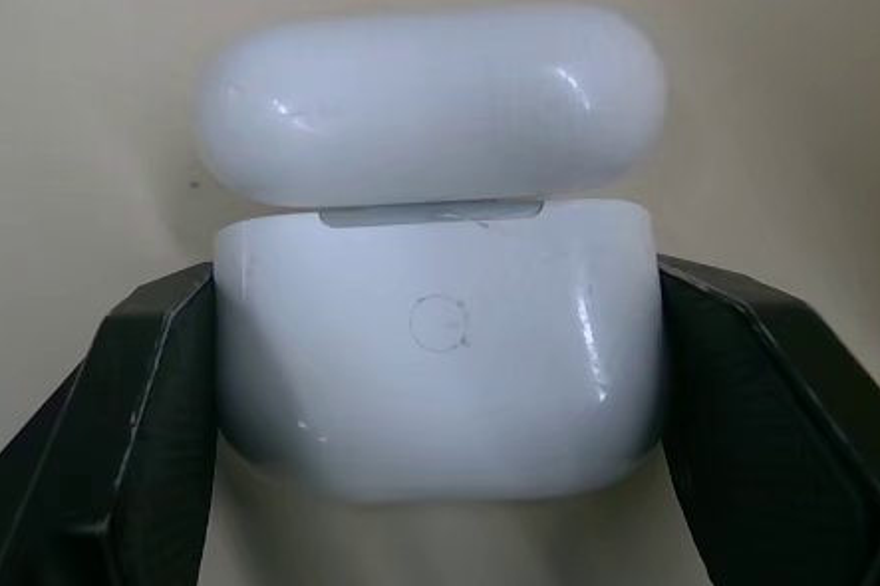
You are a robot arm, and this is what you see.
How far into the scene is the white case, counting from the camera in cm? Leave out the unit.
8.1
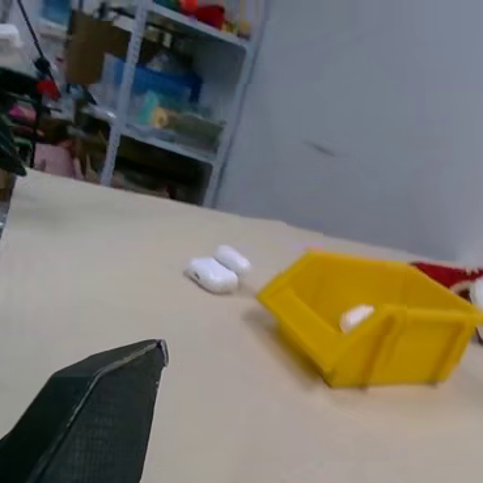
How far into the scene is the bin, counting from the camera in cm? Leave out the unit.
41.4
